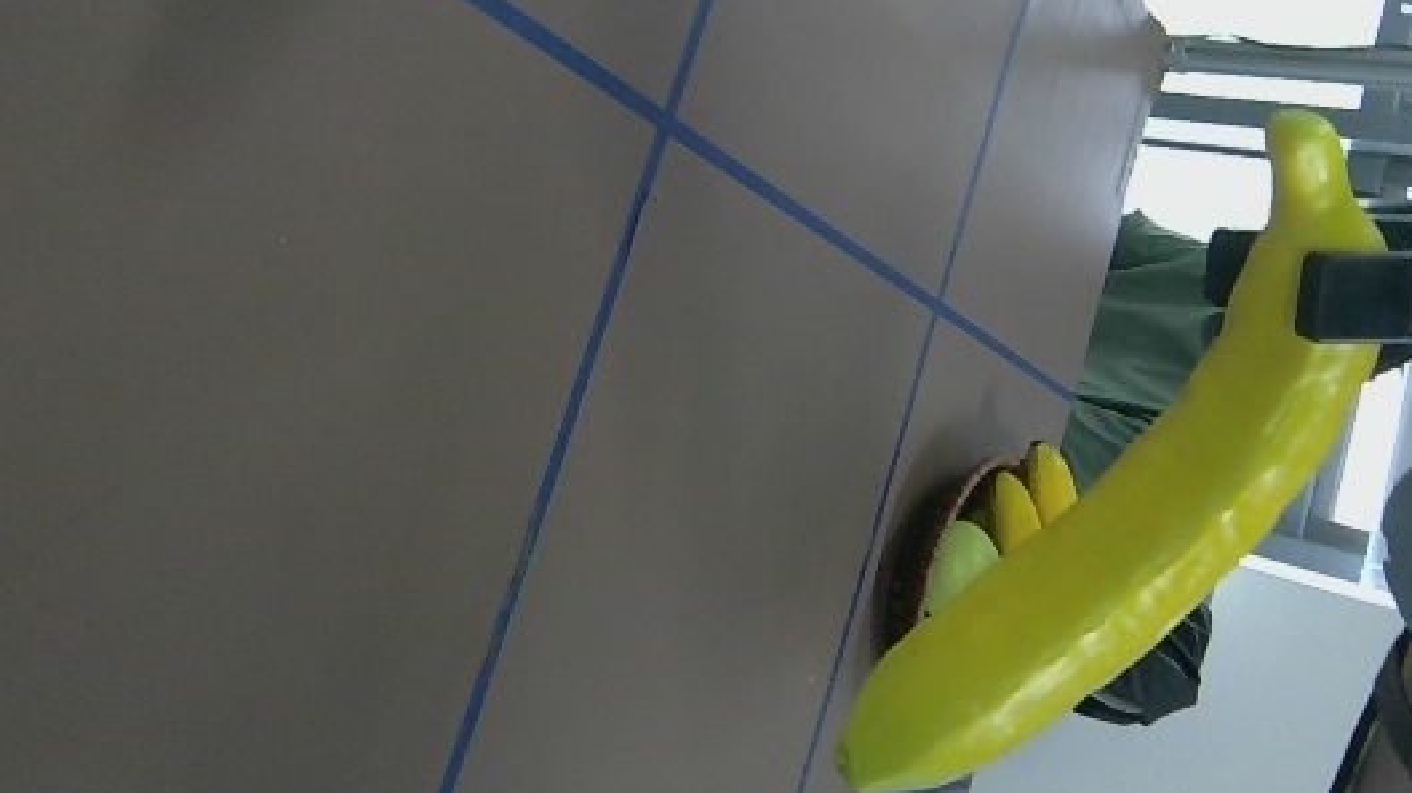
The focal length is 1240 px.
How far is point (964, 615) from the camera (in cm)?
30.4
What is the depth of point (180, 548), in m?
0.445
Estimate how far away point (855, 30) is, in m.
0.780
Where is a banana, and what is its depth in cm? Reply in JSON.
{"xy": [1066, 610], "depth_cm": 29.7}
